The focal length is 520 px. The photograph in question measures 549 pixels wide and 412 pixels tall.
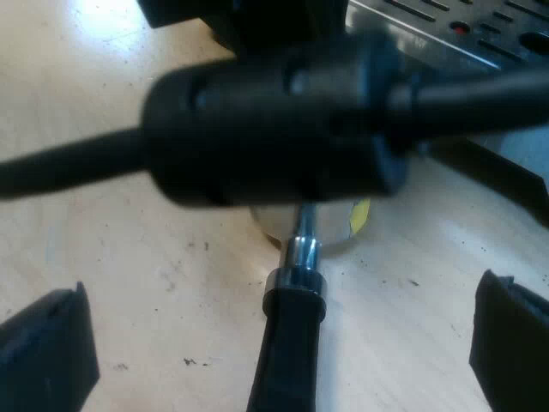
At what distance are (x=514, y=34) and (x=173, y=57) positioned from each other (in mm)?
200

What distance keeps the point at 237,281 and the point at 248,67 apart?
13.9 centimetres

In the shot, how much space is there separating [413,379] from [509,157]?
120 mm

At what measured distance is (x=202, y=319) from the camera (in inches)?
8.76

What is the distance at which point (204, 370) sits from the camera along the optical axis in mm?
209

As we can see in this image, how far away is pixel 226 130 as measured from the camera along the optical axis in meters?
0.110

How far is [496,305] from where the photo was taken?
0.323 feet

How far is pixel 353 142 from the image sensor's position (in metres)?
0.103

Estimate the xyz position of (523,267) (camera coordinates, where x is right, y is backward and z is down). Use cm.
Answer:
(11.3, -24.7, 2.4)

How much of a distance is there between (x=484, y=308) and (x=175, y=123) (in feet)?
0.243

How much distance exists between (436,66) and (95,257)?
18.7 cm

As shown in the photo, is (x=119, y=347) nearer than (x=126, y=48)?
Yes

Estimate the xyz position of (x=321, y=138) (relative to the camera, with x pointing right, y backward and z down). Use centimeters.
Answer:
(0.8, -10.4, -1.5)

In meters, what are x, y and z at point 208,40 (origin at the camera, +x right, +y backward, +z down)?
(-0.049, -0.351, -0.116)

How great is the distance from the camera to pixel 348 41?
0.106 m

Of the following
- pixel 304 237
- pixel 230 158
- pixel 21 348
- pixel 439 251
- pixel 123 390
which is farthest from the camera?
pixel 439 251

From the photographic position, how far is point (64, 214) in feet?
0.836

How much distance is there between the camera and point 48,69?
32.5 centimetres

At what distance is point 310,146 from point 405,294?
0.147 meters

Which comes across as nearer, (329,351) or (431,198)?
(329,351)

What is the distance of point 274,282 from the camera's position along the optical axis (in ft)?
0.691

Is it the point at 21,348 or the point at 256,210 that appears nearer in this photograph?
the point at 21,348

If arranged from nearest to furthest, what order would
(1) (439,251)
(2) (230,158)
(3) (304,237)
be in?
(2) (230,158) → (3) (304,237) → (1) (439,251)
